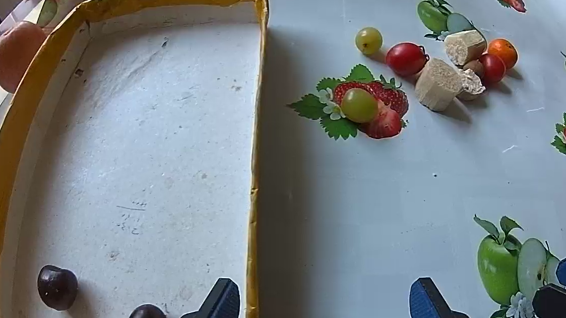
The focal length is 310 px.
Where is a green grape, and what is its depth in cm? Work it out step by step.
Position in the image: (360, 107)
Edges: (343, 96), (375, 116)
Size in the image = sqrt((375 - 343)^2 + (116 - 96)^2) = 38 px
True size ≈ 2.6 cm
Distance = focal length * true size / size in the image = 310 * 2.6 / 38 = 21.2 cm
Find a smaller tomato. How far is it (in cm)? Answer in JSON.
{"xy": [407, 59], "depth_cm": 23.0}
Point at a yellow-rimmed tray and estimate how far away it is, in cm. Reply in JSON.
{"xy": [122, 170], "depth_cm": 17.6}
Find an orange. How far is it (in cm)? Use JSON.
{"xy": [500, 47], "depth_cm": 26.4}
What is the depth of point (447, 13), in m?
0.290
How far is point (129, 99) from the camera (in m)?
0.196
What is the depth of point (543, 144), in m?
0.245
